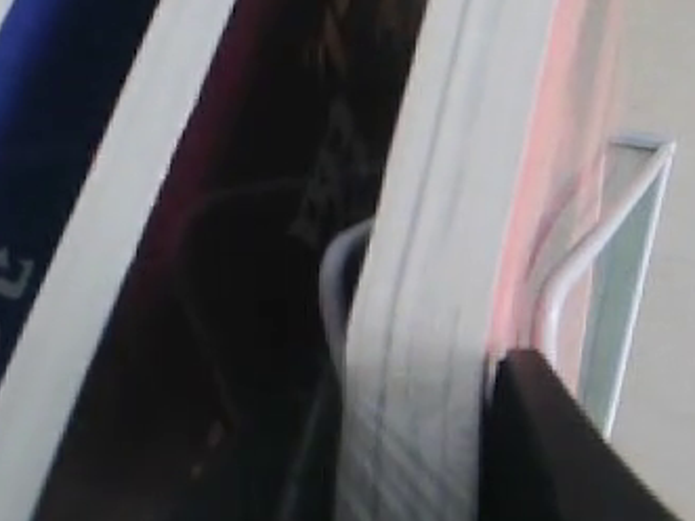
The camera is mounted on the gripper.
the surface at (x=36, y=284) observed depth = 17 cm
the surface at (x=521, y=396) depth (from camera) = 10 cm
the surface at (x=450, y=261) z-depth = 10 cm
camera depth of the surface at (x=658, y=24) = 34 cm
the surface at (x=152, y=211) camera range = 11 cm
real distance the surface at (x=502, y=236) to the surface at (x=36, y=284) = 9 cm
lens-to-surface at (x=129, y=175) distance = 12 cm
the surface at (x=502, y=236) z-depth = 10 cm
